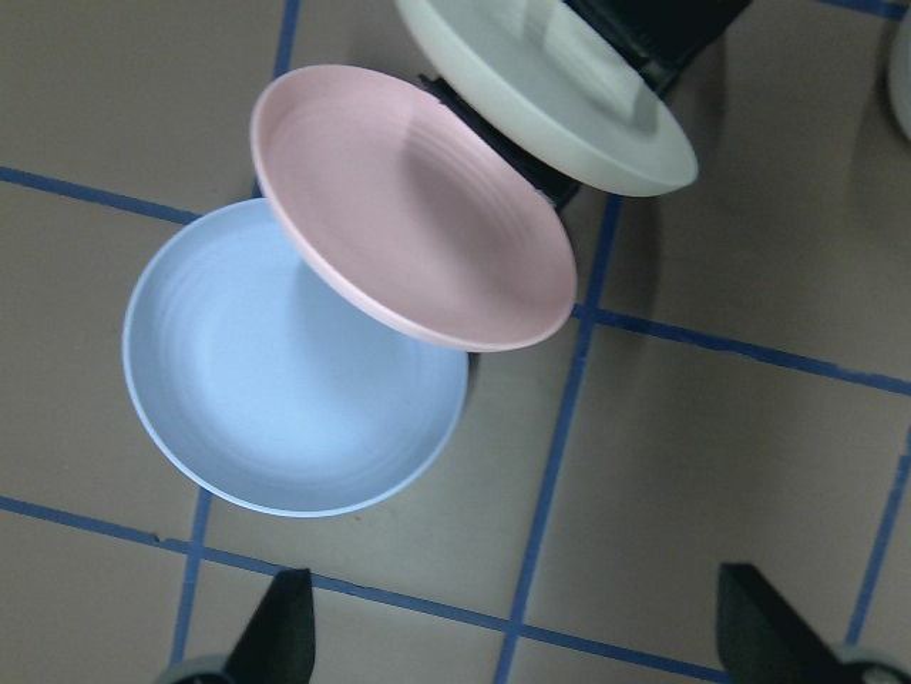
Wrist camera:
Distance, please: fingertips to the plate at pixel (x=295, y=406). 11.7 in
